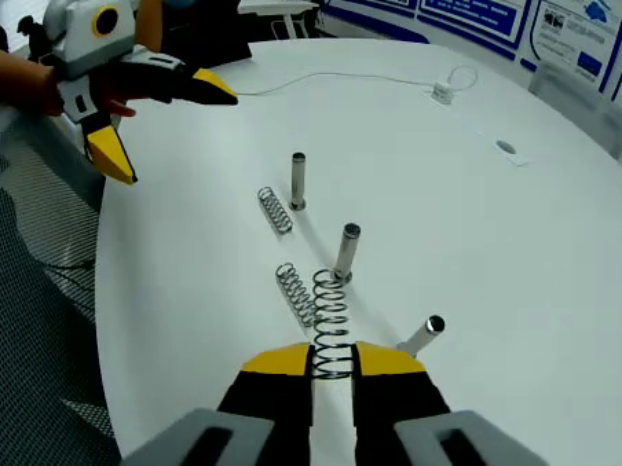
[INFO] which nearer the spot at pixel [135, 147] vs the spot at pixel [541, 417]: The spot at pixel [541, 417]
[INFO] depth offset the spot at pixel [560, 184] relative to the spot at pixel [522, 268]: 11 cm
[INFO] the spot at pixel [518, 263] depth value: 24 cm
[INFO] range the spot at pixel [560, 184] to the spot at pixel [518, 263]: 25 cm
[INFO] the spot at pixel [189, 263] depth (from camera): 23 cm
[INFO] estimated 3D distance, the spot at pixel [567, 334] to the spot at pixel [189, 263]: 36 cm
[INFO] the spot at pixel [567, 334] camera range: 19 cm
